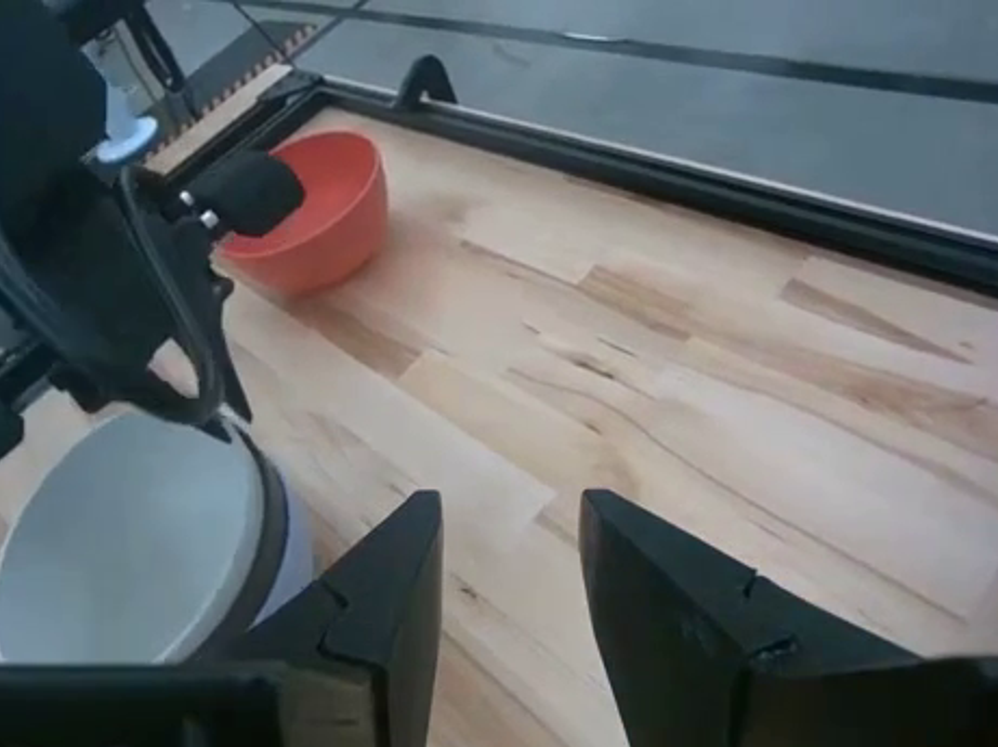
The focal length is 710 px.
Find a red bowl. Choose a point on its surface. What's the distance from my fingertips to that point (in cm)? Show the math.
Where the fingertips would meet: pixel (512, 512), depth ≈ 10.9 cm
Red bowl: pixel (323, 241), depth ≈ 51.0 cm
Forward = object depth - fingertip depth = 51.0 - 10.9 = 40.1 cm
Right of the fingertips ≈ -9.8 cm
Down from the fingertips ≈ -12.8 cm
Total distance = sqrt(forward^2 + right^2 + down^2) = sqrt(40.1^2 + (-9.8)^2 + (-12.8)^2) = 43.2 cm
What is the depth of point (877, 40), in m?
1.853
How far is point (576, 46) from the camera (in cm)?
236.3
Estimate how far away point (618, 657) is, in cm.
8.9
